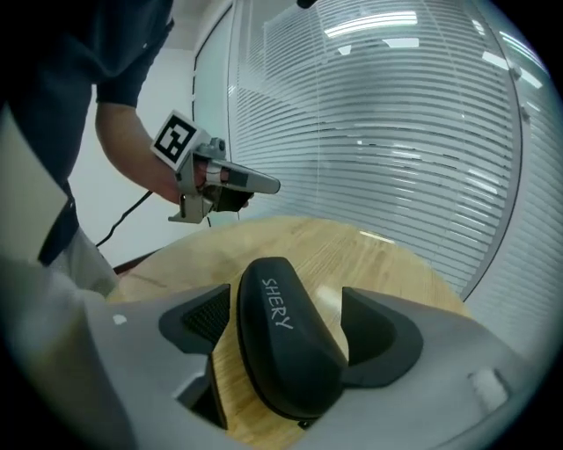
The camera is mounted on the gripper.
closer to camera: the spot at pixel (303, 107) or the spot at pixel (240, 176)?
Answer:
The spot at pixel (240, 176) is in front.
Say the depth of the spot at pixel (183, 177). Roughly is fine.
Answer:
0.14 meters.
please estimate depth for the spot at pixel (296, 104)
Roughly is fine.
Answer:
Looks like 0.36 meters.
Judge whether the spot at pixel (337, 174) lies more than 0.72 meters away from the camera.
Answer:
no
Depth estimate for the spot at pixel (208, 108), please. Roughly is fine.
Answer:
About 0.77 meters.
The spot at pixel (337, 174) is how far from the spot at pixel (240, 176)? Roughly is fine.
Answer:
Best guess: 0.30 meters.
